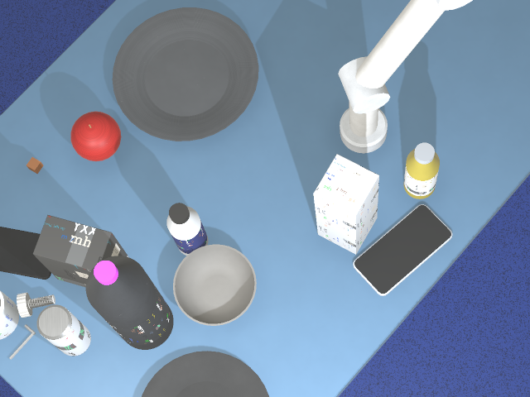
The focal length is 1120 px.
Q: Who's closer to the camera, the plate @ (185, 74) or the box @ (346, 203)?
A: The box.
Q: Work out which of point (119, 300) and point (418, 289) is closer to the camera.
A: Point (119, 300).
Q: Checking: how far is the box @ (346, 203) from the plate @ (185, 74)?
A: Roughly 0.46 m.
